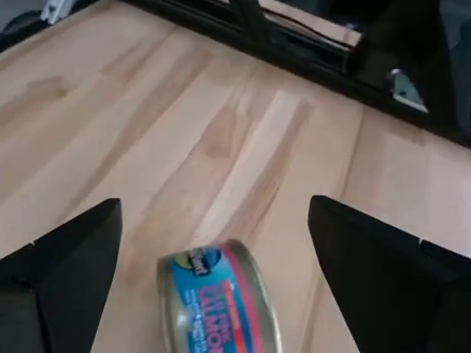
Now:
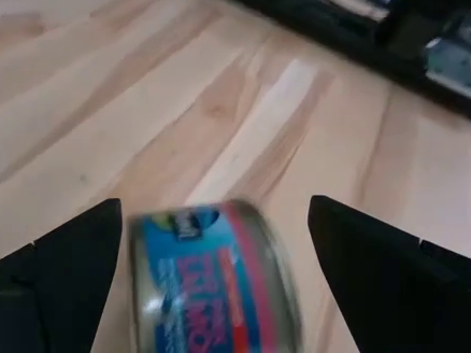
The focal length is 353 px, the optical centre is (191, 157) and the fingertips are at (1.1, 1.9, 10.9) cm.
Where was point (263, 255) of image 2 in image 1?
[252, 282]
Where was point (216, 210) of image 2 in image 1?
[219, 250]
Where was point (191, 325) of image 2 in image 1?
[208, 334]
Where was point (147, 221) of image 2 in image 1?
[174, 261]
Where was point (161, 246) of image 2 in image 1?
[185, 280]
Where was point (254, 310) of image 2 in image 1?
[248, 323]
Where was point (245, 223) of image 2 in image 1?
[238, 259]
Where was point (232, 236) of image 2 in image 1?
[230, 270]
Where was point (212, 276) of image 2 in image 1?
[219, 299]
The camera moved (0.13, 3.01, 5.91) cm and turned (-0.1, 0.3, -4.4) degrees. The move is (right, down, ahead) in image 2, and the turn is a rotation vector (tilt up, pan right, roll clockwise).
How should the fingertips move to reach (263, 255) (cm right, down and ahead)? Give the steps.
Match in image 1: (252, 282)
Lens distortion: small
With the camera's turn undone = (252, 282) rotated by (0.1, -0.3, 4.4) degrees = (240, 285)
Shift in y = 285 − 255 = 30 px
Pixels from centre = 285 − 157 = 128 px
Depth = (focal length × move down − pixels from centre × move ahead) ÷ shift = (353 × 3.01 − 128 × 5.91) ÷ 30 = (1062.53 − 756.48) ÷ 30 = 306.05 ÷ 30 = 10.2 cm
Right of the camera = (x − centre x) × depth ÷ focal length = (263 − 191) × 10.2 ÷ 353 = 2.1 cm
Down from the camera = (y − centre y) × depth ÷ focal length = (255 − 157) × 10.2 ÷ 353 = 2.8 cm
From the fingertips = (right, down, depth) − fingertips = (2.1, 2.8, 10.2) − (1.1, 1.9, 10.9) = (1.0, 0.9, -0.7) cm
Would closing now pinch that exact spot? yes
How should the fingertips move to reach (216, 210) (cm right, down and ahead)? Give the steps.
Match in image 1: (219, 250)
Lens distortion: small
With the camera's turn undone = (219, 250) rotated by (0.1, -0.3, 4.4) degrees = (210, 251)
Shift in y = 251 − 210 = 41 px
Pixels from centre = 251 − 157 = 94 px
Depth = (focal length × move down − pixels from centre × move ahead) ÷ shift = (353 × 3.01 − 94 × 5.91) ÷ 41 = (1062.53 − 555.54) ÷ 41 = 506.99 ÷ 41 = 12.4 cm
Right of the camera = (x − centre x) × depth ÷ focal length = (216 − 191) × 12.4 ÷ 353 = 0.9 cm
Down from the camera = (y − centre y) × depth ÷ focal length = (210 − 157) × 12.4 ÷ 353 = 1.9 cm
From the fingertips = (right, down, depth) − fingertips = (0.9, 1.9, 12.4) − (1.1, 1.9, 10.9) = (-0.2, 0.0, 1.5) cm
Would closing now pinch that exact spot? maybe
